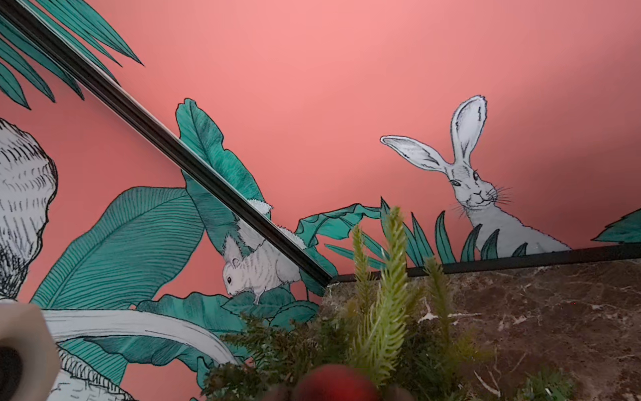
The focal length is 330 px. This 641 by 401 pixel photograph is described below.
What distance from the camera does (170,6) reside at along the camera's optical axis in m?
0.540

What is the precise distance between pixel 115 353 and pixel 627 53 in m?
0.875

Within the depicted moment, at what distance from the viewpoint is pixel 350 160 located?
23.83 inches

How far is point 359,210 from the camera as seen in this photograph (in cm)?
69.6

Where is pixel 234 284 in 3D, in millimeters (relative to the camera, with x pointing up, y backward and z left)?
(-194, -828, 211)

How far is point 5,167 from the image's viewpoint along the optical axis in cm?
60.6

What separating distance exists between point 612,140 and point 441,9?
0.246 meters

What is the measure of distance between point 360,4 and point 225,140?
0.416 m

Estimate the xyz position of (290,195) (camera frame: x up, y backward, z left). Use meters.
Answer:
(0.009, -0.769, 0.068)

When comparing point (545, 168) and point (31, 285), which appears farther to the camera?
point (31, 285)

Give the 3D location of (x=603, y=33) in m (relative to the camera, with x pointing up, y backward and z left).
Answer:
(0.153, -0.323, -0.280)

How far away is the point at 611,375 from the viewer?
1.213 ft

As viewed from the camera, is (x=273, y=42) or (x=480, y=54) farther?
(x=273, y=42)

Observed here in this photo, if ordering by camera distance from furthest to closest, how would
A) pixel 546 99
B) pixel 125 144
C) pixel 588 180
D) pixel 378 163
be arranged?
1. pixel 125 144
2. pixel 378 163
3. pixel 588 180
4. pixel 546 99

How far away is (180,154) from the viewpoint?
0.799 metres

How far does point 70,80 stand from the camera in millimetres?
707

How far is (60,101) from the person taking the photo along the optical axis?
0.686 meters

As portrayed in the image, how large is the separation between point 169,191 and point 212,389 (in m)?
0.664

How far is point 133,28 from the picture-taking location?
60.8 cm

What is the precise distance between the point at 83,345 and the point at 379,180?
0.612m

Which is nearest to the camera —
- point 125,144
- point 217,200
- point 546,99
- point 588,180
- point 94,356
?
point 546,99

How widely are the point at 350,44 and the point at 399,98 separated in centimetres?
9.7

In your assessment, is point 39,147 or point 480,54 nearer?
point 480,54
